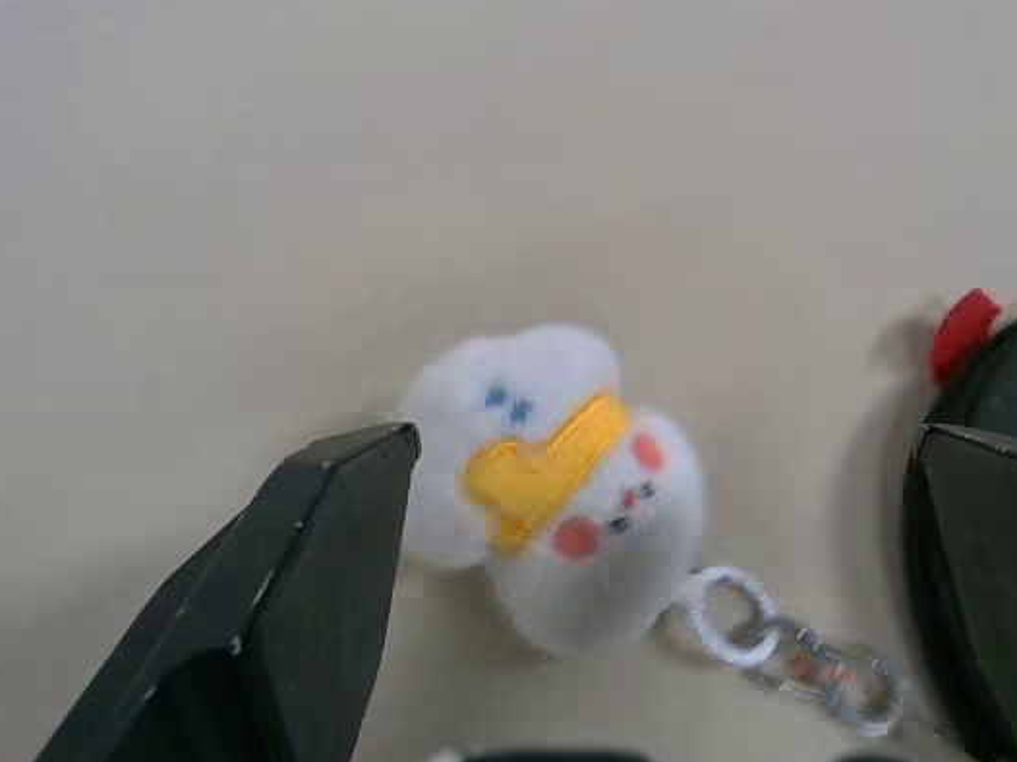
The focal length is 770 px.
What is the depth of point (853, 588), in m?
0.162
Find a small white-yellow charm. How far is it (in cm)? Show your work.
Pixel: (553, 486)
Opposite edges: (417, 381), (683, 575)
Size in pixels = √((683 − 417)² + (575 − 381)²) = 329 px
True size ≈ 6.7 cm
Depth = focal length × true size ÷ size in pixels = 770 × 6.7 ÷ 329 = 15.7 cm
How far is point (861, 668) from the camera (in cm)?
15.3
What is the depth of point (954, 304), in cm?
20.6
